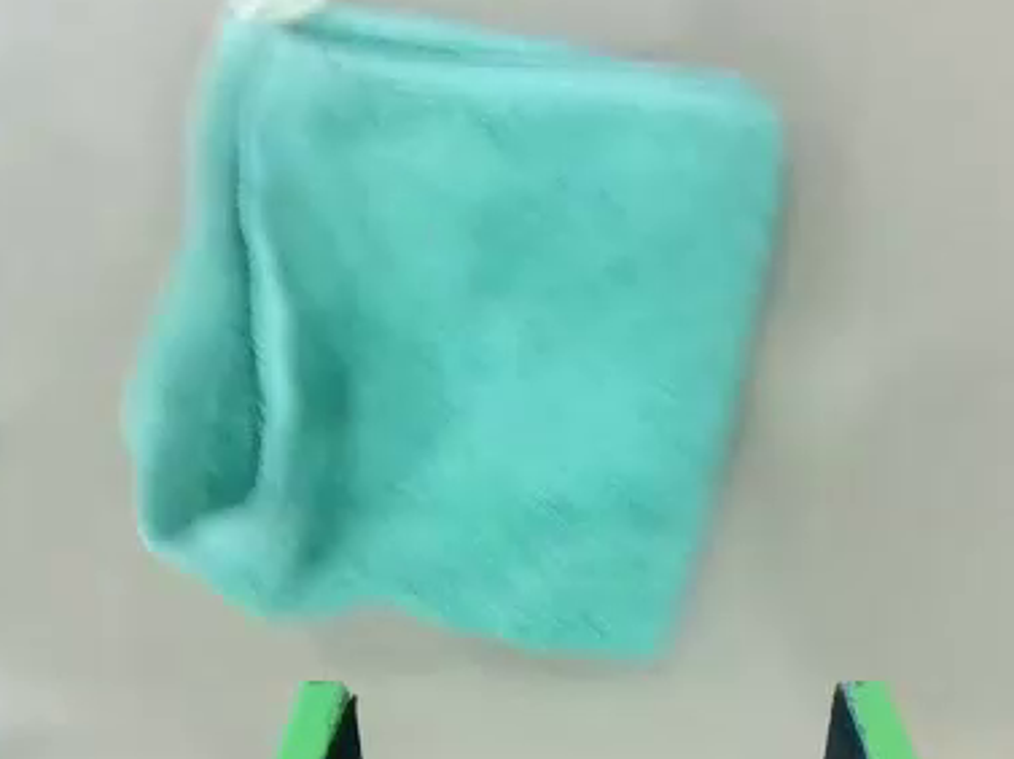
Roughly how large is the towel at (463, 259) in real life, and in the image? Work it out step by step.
Actual size ≈ 17.6 cm
Opposite edges: (388, 607), (512, 37)
Size in pixels = √((512 − 388)² + (607 − 37)²) = 583 px
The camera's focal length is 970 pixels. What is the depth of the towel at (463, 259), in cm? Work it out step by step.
Depth = focal length × actual size ÷ size in pixels = 970 × 17.6 ÷ 583 = 29.3 cm
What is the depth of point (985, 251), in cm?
27.3
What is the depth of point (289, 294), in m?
0.264
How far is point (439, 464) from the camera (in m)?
0.282
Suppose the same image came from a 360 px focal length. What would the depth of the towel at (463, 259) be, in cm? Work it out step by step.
Depth = focal length × actual size ÷ size in pixels = 360 × 17.6 ÷ 583 = 10.9 cm
